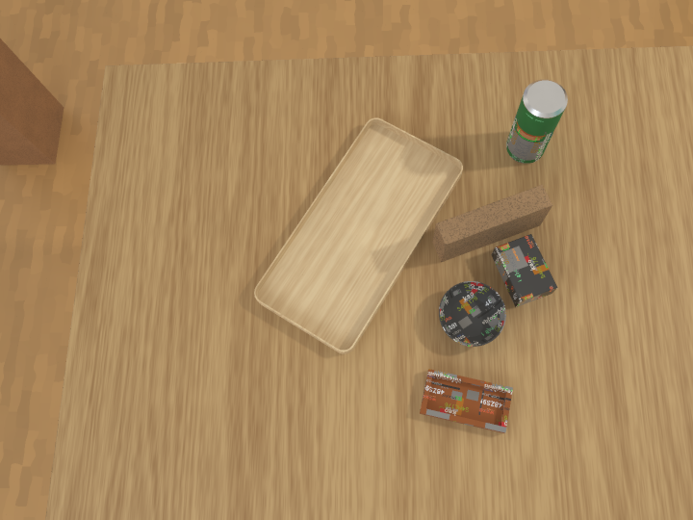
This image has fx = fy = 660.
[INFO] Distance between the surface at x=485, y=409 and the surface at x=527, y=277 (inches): 6.8
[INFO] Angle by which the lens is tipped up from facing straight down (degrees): 18
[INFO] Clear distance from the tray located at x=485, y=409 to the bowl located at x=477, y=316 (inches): 1.5
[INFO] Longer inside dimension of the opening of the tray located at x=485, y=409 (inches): 3.6
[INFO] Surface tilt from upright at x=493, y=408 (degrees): 90
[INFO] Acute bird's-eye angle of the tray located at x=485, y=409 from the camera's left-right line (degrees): 13
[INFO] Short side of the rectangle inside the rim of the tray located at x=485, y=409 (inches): 1.7
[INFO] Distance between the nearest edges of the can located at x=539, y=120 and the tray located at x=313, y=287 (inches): 2.7
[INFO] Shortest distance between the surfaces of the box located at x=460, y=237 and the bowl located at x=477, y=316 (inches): 1.6
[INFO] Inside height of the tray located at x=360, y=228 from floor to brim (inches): 0.7
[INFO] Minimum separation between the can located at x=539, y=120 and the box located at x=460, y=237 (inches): 2.4
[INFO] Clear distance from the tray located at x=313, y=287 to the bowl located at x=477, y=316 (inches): 2.6
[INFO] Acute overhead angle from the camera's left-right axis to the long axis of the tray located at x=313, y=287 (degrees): 58
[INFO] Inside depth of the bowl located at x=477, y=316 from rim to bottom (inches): 0.9
